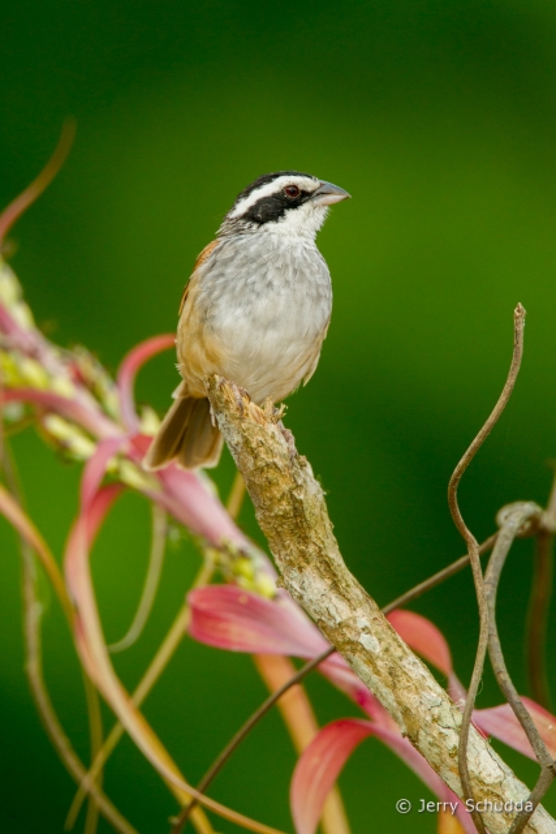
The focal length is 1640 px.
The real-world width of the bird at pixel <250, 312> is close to 6.1 centimeters.
